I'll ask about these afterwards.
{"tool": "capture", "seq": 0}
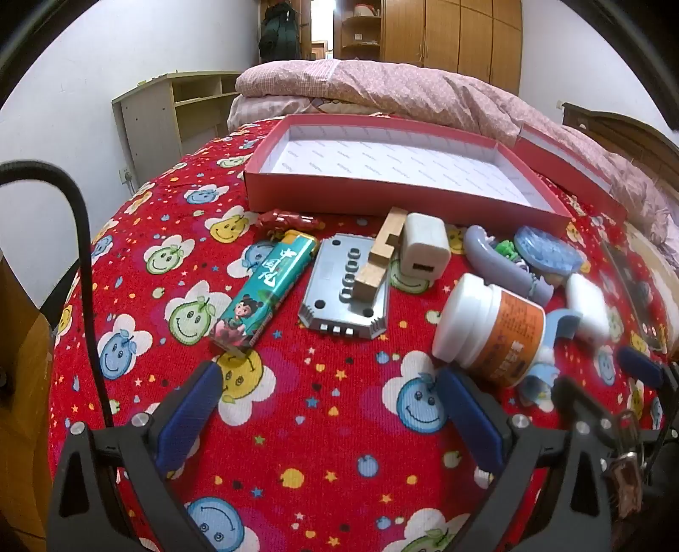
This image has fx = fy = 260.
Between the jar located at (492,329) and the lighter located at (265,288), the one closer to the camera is the jar.
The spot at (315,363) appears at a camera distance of 113 millimetres.
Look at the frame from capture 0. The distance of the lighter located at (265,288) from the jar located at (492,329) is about 104 millimetres.
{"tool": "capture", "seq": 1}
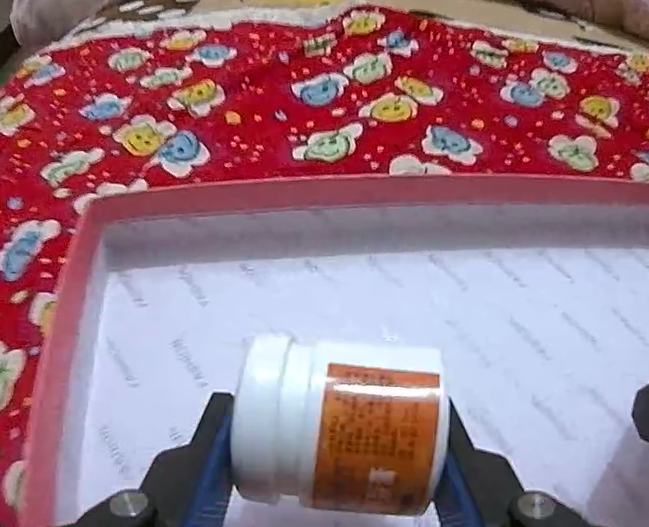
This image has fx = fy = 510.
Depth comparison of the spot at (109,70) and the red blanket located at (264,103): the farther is the spot at (109,70).
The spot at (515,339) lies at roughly 192 millimetres from the camera.
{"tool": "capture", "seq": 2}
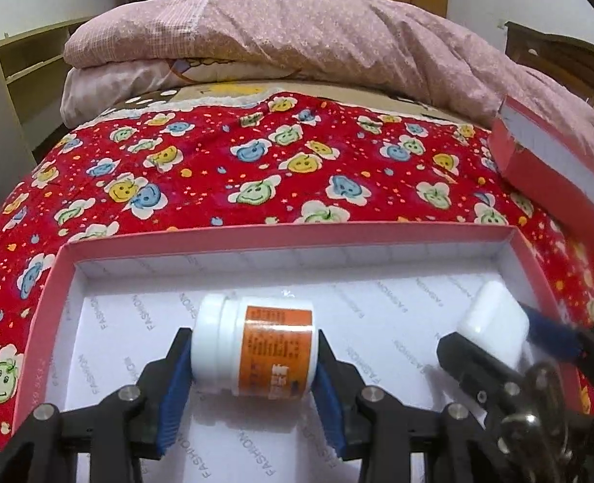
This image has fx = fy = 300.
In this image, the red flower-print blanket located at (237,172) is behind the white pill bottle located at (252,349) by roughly 154 millimetres.
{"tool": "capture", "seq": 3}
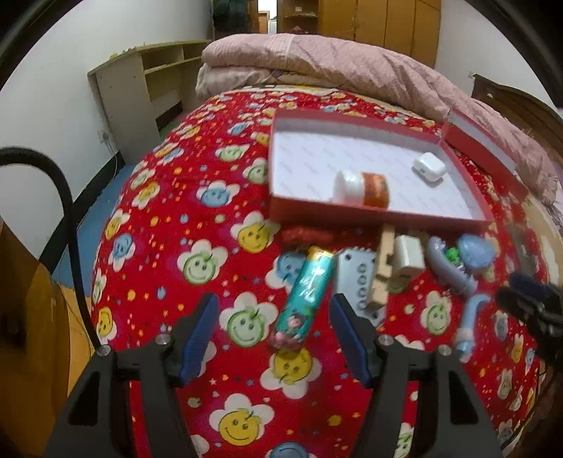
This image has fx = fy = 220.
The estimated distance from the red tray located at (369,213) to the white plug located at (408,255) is 47 millimetres.
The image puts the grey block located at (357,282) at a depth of 151 millimetres.
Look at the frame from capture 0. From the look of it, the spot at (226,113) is 1629 millimetres from the camera.
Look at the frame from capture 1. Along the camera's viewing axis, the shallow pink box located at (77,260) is 176 millimetres out.
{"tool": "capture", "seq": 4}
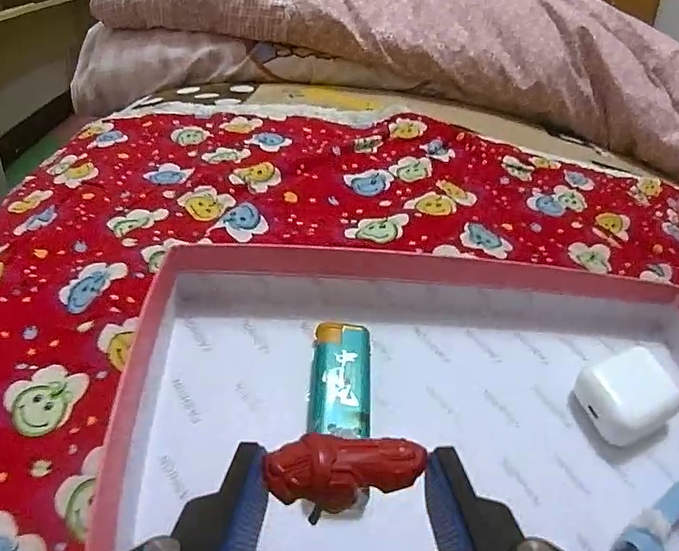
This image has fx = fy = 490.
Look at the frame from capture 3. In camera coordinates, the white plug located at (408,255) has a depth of 144 millimetres.
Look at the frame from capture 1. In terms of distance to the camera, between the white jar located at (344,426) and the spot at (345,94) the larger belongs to the spot at (345,94).
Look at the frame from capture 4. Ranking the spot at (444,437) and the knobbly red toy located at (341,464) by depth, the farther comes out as the spot at (444,437).
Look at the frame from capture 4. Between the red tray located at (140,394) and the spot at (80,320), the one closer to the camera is the red tray located at (140,394).
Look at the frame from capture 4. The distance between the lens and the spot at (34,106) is 1544 millimetres.
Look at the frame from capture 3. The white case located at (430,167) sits 215 millimetres from the camera.
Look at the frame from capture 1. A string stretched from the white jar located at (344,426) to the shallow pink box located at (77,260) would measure 133 millimetres.
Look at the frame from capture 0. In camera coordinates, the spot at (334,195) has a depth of 163 millimetres.
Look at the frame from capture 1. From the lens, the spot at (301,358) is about 100 millimetres away.
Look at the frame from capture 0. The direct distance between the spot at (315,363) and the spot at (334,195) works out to 107 millimetres.
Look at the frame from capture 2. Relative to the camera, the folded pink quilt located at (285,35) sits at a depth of 456 millimetres.
